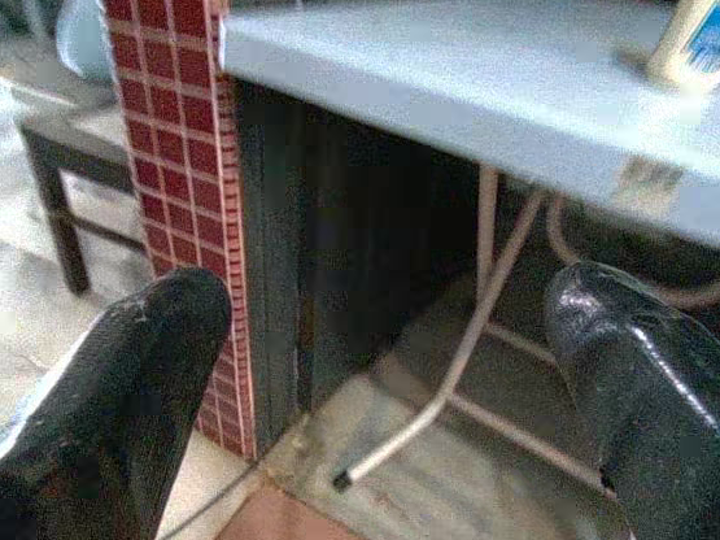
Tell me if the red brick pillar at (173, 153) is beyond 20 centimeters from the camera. Yes
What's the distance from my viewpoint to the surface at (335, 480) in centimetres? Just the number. 88.4
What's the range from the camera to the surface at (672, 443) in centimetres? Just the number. 6.6
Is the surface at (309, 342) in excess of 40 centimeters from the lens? Yes
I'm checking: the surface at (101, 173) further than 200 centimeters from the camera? No
